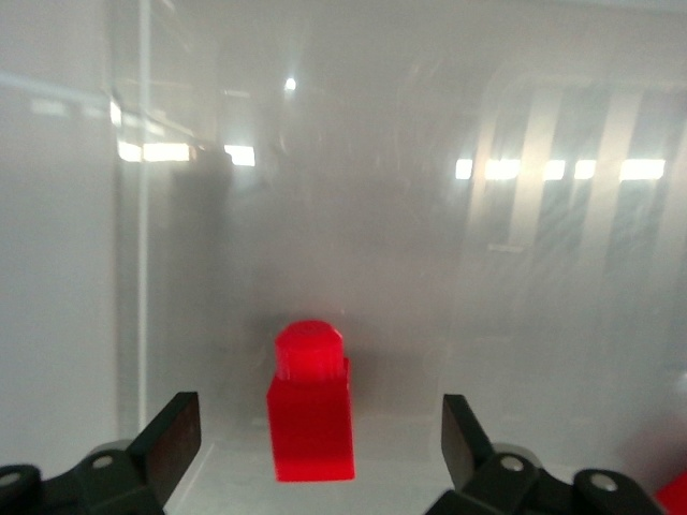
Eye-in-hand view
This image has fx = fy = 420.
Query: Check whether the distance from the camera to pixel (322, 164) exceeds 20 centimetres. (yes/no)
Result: no
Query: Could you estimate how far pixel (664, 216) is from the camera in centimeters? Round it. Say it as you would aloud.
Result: seventeen centimetres
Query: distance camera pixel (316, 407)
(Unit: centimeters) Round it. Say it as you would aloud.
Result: fifteen centimetres
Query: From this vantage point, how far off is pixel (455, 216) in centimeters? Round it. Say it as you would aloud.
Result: seventeen centimetres
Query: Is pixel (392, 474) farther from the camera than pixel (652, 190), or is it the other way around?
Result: pixel (392, 474)
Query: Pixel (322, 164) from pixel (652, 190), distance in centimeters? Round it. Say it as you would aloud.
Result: fourteen centimetres
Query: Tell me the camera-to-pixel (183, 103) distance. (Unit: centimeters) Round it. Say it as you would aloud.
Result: seventeen centimetres
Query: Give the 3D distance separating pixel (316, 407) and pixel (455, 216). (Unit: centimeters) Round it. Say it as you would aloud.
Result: nine centimetres
